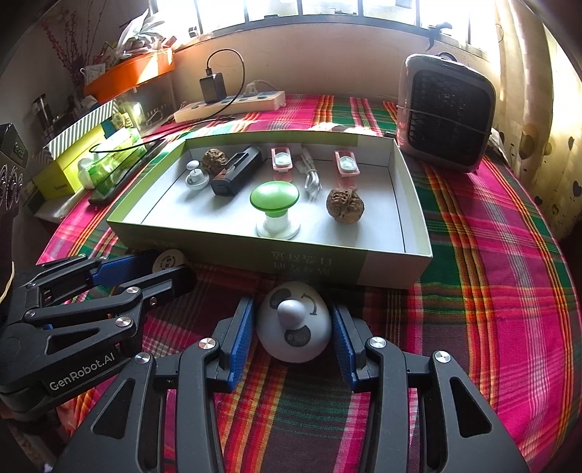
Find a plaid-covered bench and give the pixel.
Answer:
(490, 291)

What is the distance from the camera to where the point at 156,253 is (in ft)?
0.490

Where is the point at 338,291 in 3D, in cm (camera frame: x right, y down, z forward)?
(3.0, 3.0, 13.4)

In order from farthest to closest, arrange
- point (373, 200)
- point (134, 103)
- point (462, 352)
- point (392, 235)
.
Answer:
point (134, 103)
point (373, 200)
point (392, 235)
point (462, 352)

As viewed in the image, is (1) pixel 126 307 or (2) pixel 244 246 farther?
(2) pixel 244 246

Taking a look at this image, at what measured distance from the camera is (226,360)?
0.072 metres

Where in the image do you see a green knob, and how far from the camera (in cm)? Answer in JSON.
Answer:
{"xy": [274, 209], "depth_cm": 13.8}

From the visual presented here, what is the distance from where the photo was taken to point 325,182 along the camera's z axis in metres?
0.201

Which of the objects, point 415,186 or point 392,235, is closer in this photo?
point 392,235

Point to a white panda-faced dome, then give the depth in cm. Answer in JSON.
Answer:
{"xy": [294, 321], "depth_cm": 9.9}

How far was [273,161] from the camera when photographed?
0.199 meters

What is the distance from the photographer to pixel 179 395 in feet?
0.163

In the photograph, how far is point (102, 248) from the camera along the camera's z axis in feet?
0.589

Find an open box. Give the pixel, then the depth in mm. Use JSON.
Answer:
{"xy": [414, 203], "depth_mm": 133}

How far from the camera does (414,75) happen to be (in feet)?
0.508

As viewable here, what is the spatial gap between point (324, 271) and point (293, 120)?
291mm

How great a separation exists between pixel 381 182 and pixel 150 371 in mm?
220

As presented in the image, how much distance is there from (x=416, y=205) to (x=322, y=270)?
76 mm

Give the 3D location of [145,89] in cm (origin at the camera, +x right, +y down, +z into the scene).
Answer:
(-37.3, -40.0, 38.3)

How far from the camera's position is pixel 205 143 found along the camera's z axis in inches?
9.22

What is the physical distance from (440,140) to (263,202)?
0.209 m
